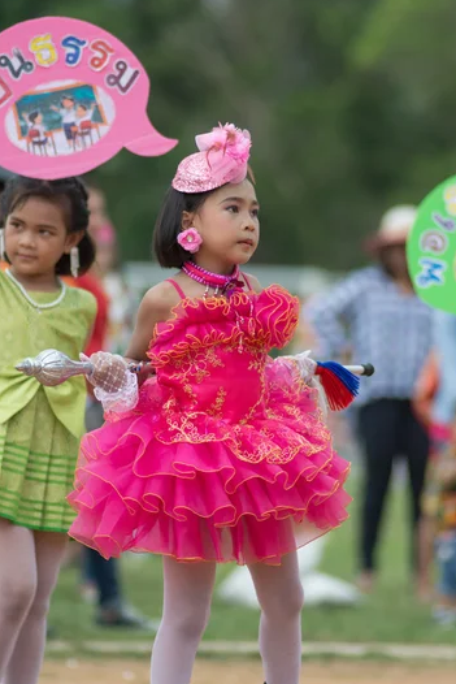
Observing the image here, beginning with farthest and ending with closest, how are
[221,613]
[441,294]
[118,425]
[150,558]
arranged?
1. [150,558]
2. [221,613]
3. [441,294]
4. [118,425]

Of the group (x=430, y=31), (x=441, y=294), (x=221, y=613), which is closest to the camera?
(x=441, y=294)

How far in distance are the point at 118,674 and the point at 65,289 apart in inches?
135

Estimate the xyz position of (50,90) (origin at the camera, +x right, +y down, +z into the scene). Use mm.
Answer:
(-574, -810, 10444)

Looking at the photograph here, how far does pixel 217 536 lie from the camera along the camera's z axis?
8.98m

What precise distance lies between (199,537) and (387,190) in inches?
2369

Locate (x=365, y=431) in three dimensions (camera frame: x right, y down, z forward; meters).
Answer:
(0.80, 0.52, 18.91)

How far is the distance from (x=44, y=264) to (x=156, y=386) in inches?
42.1

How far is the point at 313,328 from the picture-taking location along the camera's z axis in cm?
1873

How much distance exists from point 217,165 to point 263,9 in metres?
62.8

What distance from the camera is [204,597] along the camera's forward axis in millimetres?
9282

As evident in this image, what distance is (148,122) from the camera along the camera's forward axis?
34.2 ft

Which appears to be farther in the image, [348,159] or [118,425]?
[348,159]

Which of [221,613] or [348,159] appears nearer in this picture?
[221,613]

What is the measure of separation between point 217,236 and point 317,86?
64374mm

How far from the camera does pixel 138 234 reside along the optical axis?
67.3 meters

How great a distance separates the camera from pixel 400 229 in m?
18.5

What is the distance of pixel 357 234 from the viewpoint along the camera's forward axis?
68.3 m

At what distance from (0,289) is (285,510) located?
59.2 inches

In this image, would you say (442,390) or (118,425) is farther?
(442,390)

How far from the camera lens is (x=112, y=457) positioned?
912 centimetres

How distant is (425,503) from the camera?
744 inches

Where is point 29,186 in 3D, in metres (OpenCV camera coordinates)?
(-0.64, -0.50, 10.37)
